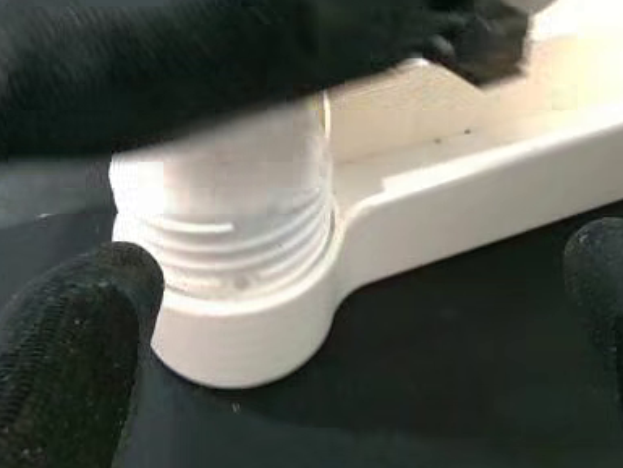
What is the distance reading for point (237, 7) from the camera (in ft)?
0.228

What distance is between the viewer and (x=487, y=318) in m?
0.187

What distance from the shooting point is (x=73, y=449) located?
0.070 m

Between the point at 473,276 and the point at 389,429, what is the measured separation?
5.5cm

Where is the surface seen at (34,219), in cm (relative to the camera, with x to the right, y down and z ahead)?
(-9.1, -0.5, 21.6)

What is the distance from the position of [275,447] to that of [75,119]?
113 mm

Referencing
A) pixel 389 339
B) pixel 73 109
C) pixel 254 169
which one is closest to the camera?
pixel 73 109

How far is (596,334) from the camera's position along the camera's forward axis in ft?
0.302

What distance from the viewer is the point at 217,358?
0.546 ft

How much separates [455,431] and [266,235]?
2.72 inches

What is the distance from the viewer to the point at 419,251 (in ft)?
0.618

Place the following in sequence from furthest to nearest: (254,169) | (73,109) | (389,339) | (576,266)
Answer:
(389,339) → (254,169) → (576,266) → (73,109)

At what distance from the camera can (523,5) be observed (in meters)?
0.109

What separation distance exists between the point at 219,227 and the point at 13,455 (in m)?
0.088

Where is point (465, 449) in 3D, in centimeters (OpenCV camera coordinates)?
(3.8, 5.2, 16.3)

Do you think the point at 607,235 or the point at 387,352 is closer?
the point at 607,235

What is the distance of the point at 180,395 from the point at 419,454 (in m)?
0.062

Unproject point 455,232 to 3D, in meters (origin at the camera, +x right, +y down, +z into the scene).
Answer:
(0.041, -0.001, 0.187)

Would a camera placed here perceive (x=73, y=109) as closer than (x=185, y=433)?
Yes

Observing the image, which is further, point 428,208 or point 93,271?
point 428,208

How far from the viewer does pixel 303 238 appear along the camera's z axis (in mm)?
157

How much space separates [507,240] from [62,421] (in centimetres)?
16.5

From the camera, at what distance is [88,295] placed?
0.257 ft
